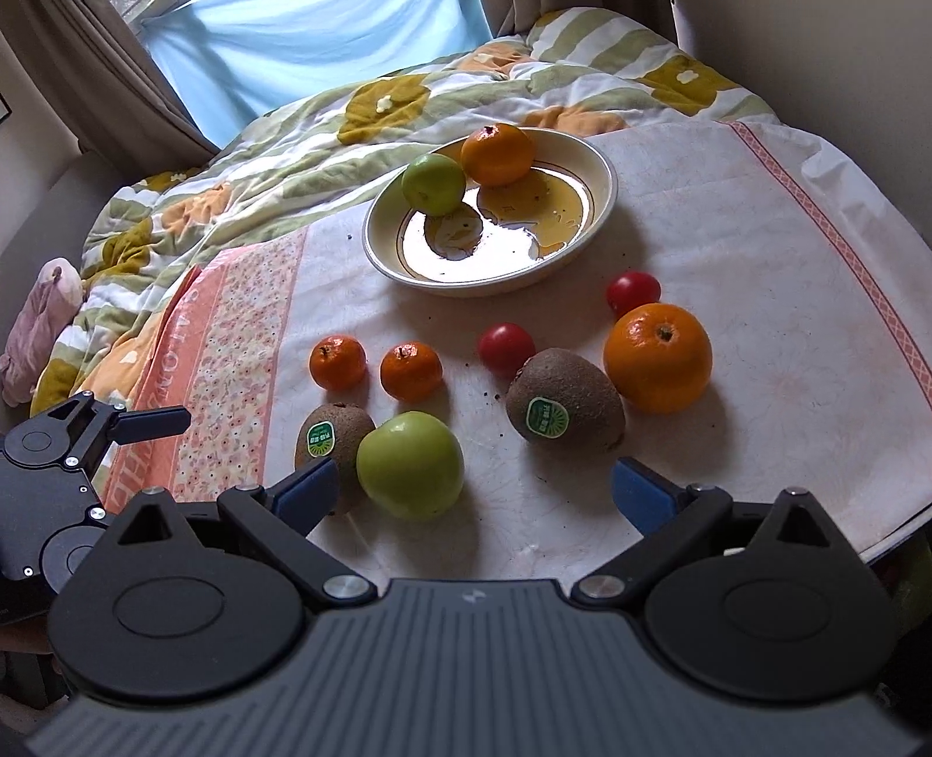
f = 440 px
Q: Which side of the frame, right or left, would you cut away to lose the green apple near x=409, y=463 while keeping the large orange near x=658, y=350? Return JSON.
A: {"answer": "left"}
Q: Which image direction, left or right, takes a centred tool toward the large orange near x=658, y=350? Return JSON.
A: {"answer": "right"}
